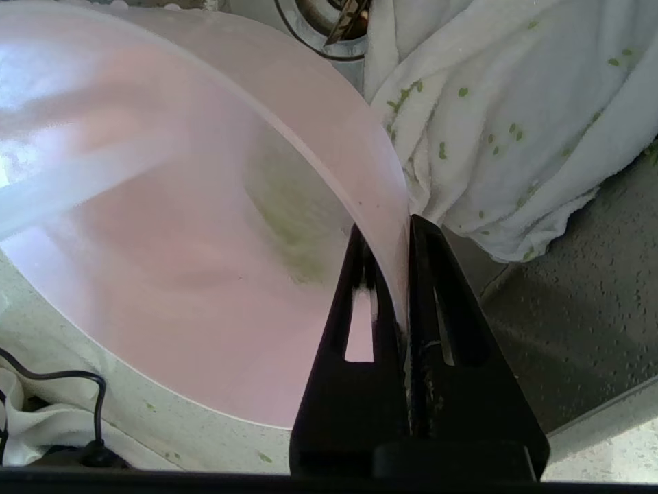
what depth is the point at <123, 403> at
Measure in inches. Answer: I'd say 18.2 in.
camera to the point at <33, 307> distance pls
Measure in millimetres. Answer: The point at <33, 307> sits about 415 mm away.
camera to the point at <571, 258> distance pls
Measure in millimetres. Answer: About 332 mm from the camera.
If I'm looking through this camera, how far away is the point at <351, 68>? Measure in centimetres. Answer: 36.8 cm or so.
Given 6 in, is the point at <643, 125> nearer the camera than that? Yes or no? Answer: No.
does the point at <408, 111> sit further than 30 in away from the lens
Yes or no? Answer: No.
